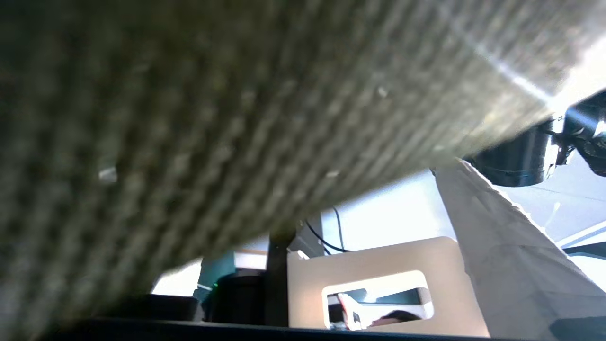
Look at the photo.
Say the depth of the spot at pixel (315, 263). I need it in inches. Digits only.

17.7

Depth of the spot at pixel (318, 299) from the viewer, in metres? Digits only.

0.422

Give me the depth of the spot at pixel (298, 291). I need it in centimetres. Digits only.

43.0

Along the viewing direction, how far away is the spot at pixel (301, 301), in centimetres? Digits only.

42.2

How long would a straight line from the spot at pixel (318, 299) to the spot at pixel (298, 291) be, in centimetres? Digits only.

2.9

